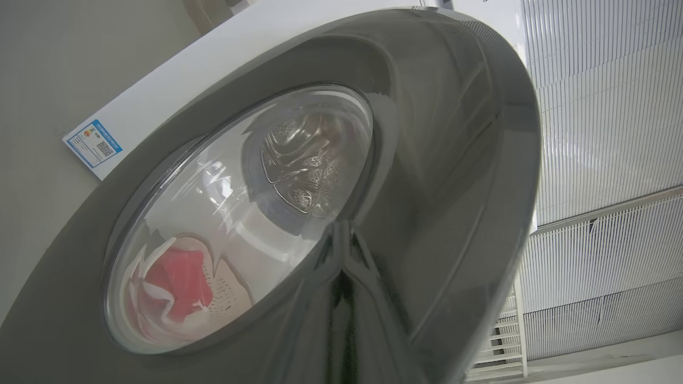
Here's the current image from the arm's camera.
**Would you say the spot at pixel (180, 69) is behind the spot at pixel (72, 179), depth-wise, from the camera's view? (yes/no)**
no

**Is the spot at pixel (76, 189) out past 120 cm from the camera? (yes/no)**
no

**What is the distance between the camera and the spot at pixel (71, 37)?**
roughly 51.8 cm

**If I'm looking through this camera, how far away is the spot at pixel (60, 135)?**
roughly 48.6 cm

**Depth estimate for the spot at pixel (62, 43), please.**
roughly 50.4 cm

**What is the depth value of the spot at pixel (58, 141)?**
roughly 48.6 cm

